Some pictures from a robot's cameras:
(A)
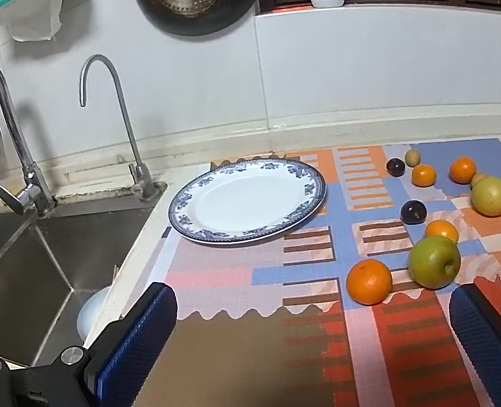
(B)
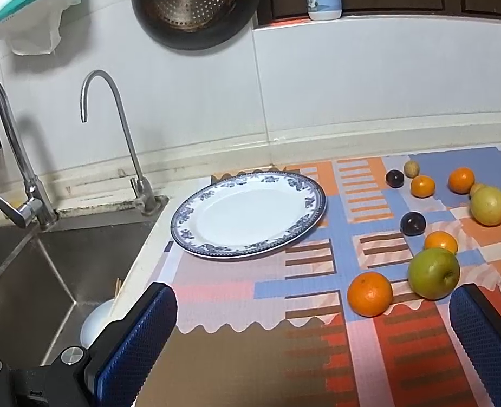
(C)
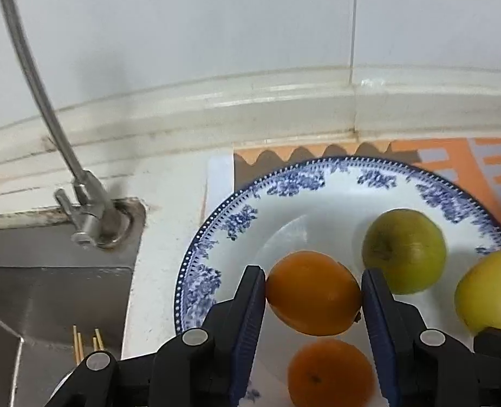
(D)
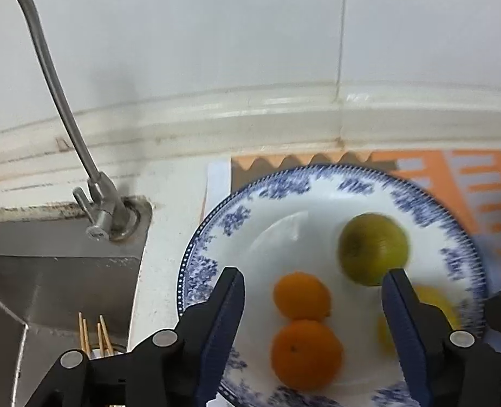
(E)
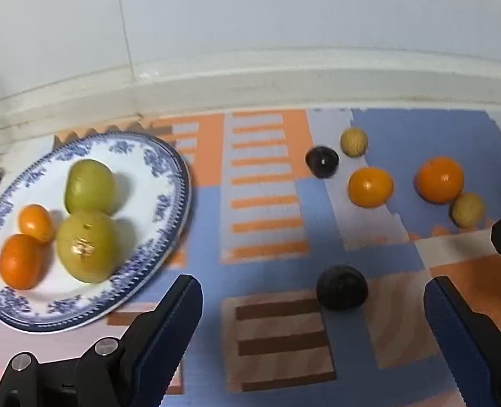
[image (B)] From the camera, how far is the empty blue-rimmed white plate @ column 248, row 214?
19 inches

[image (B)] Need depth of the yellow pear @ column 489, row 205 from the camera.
13 inches

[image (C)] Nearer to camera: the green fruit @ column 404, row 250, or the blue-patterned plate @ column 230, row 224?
the green fruit

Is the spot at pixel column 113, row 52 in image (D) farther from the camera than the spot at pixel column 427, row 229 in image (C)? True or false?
true

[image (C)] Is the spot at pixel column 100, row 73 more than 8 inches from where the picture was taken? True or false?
true

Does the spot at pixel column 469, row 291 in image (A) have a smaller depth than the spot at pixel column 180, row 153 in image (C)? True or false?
true

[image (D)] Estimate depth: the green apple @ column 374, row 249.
8 inches

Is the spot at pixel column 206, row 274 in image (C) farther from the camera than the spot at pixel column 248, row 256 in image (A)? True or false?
false

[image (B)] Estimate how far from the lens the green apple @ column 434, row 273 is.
10 inches

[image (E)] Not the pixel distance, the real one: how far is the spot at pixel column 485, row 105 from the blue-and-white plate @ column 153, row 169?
16 inches

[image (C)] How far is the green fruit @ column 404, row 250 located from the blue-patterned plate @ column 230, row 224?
5 inches

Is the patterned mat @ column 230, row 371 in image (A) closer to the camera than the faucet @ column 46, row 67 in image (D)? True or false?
false

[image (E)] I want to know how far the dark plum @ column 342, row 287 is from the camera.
7 inches

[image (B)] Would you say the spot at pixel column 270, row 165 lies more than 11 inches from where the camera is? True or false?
true

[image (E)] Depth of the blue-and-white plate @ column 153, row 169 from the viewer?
11 inches

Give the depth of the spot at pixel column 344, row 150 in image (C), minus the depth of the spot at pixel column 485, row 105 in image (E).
-3 inches

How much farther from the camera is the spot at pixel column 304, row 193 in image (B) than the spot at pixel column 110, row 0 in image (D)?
10 inches

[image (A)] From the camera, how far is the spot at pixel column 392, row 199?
16 inches

